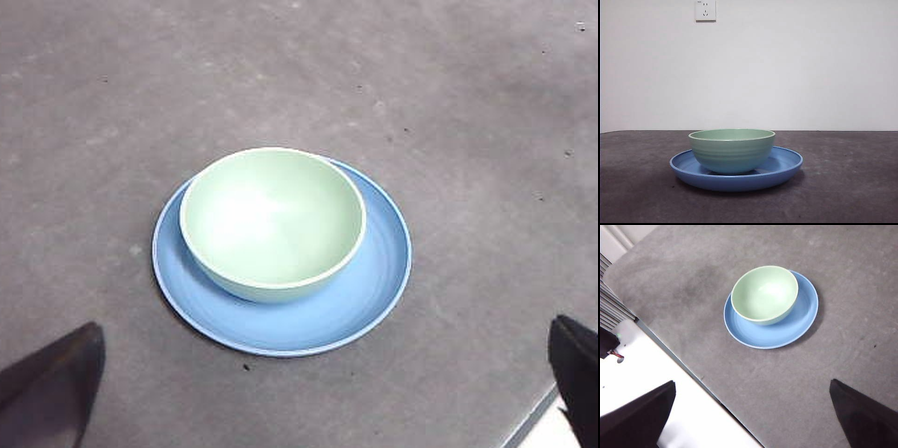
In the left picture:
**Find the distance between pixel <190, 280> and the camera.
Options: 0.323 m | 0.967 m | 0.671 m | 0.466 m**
0.466 m

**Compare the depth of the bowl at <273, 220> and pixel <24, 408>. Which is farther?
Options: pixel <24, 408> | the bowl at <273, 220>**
the bowl at <273, 220>

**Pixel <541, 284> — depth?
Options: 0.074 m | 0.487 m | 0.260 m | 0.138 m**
0.487 m

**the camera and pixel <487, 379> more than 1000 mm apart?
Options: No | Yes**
No

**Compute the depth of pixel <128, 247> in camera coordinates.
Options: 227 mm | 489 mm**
489 mm

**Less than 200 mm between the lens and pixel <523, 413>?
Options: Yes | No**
No

